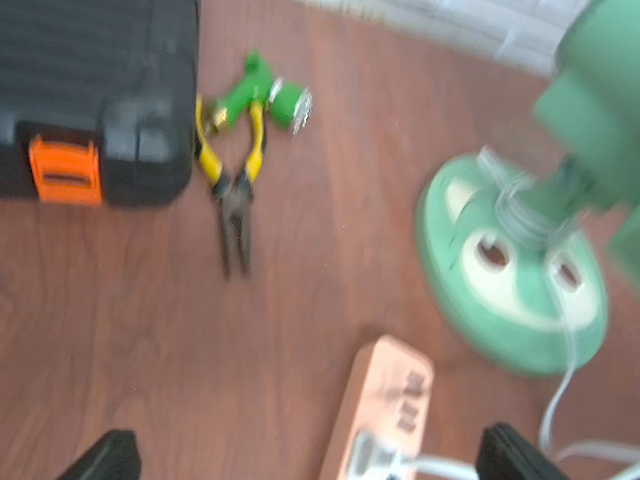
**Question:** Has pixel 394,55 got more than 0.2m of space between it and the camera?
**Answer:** Yes.

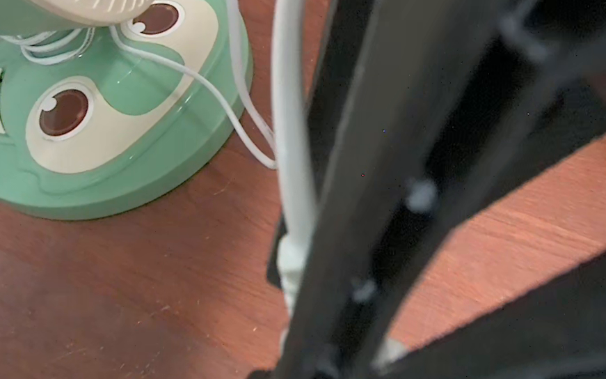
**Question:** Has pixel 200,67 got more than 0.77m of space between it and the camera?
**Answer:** No.

